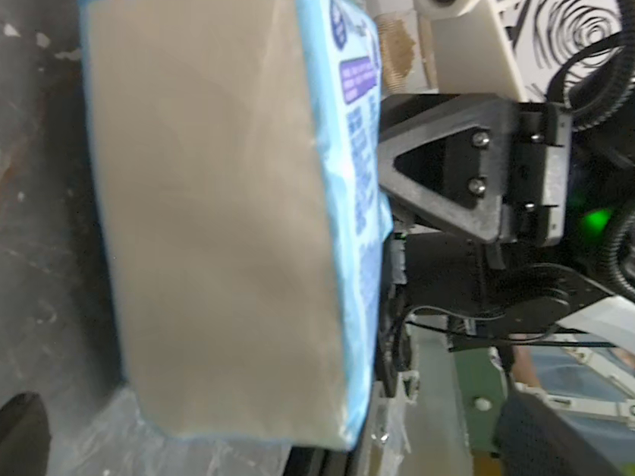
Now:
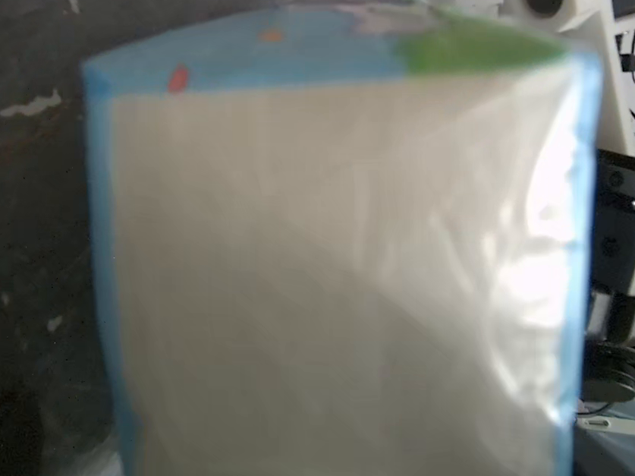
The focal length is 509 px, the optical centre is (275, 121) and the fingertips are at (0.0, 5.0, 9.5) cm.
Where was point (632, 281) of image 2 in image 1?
[543, 194]
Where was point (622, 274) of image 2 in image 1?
[536, 190]
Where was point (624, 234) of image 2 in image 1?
[533, 160]
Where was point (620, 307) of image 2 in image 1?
[538, 214]
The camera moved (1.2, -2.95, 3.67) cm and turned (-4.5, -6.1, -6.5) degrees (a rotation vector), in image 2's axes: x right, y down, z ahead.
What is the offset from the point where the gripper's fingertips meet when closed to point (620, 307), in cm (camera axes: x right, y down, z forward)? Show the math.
Match in image 1: (538, 214)
Lens distortion: small
Without the rotation = (538, 214) rotated by (4.5, 6.1, 6.5) degrees = (596, 211)
Disparity in y = 211 - 307 = -96 px
Pixels from centre = 211 - 121 = 90 px
Depth = (focal length * move down - pixels from centre * move ahead) / disparity = (509 * (-2.95) - 90 * 3.67) / (-96) = (-1501.55 - 330.3) / (-96) = -1831.85 / (-96) = 19.1 cm
Right of the camera: about 13.0 cm
Down from the camera: about 6.5 cm
Offset = (right, down, depth) - fingertips = (13.0, 6.5, 19.1) - (0.0, 5.0, 9.5) = (13.0, 1.5, 9.6) cm
Is that point where the fingertips would close? no
